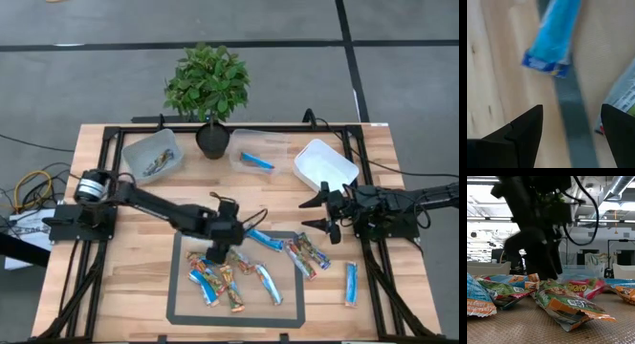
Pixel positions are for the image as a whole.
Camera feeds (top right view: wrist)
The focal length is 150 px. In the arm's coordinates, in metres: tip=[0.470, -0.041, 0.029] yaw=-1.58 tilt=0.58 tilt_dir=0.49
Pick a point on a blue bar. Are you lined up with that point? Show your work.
Blue bar: at (551, 35)
Going straight down, the gripper lands at: (581, 111)
Gap right in the picture ≈ -0.018 m
Gap up in the picture ≈ 0.063 m
Picture right, in the arm's axes = (cos(yaw), sin(yaw)) = (cos(-1.58), sin(-1.58)) = (-0.009, -1.000)
Picture up, in the arm's axes = (-sin(yaw), cos(yaw)) = (1.000, -0.009)
Move = gap right × picture right + gap up × picture up = -0.018 × (-0.009, -1.000) + 0.063 × (1.000, -0.009) = (0.063, 0.017) m
Target = tip + move = (0.470, -0.041) + (0.063, 0.017) = (0.533, -0.024) m
Distance to move = √(0.063² + 0.017²) = 0.065 m
Lined up (within 0.02 m)? 0.065 ≥ 0.02, so no
